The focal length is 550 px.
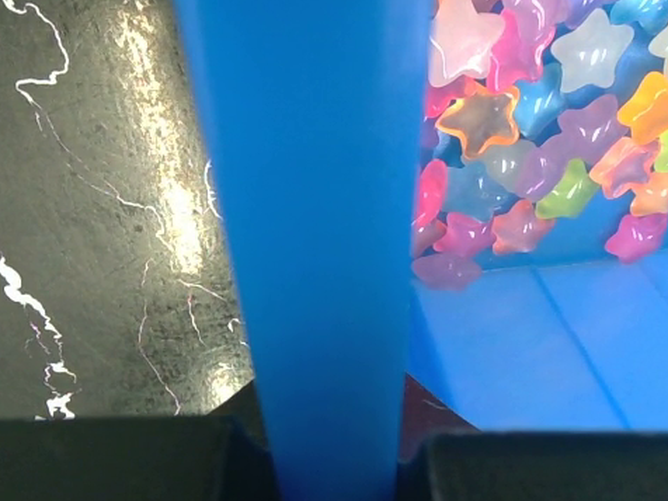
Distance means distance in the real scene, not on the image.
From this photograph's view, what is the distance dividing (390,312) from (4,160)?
0.175m

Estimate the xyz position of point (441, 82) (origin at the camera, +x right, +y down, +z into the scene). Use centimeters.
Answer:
(2.9, -4.6, 14.9)

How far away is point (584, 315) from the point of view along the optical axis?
0.172m

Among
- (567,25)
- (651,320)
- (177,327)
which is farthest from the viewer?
(177,327)

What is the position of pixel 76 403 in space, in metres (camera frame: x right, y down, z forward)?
(-0.108, 0.064, 0.231)

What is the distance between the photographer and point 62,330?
0.695 ft

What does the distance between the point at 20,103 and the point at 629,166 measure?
0.625ft

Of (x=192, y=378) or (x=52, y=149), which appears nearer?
(x=52, y=149)

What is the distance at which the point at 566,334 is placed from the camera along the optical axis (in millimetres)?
167

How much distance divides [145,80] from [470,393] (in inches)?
5.35

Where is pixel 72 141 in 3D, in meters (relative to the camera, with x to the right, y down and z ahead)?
(-0.083, -0.035, 0.177)

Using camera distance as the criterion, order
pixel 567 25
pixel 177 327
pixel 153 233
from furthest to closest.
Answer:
pixel 177 327 → pixel 153 233 → pixel 567 25

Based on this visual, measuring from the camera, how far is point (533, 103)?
15.8 centimetres

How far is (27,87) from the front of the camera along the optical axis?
0.167 m

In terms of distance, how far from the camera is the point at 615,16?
0.147 meters

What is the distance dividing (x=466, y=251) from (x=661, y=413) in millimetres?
73

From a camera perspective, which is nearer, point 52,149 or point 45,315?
point 52,149

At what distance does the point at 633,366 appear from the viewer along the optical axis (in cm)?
15.8

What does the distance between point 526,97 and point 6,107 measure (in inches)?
6.12

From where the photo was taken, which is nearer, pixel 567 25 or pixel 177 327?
pixel 567 25

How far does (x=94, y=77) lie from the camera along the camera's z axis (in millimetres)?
169

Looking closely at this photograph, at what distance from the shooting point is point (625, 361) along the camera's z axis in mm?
159

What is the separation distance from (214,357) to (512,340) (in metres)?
0.125
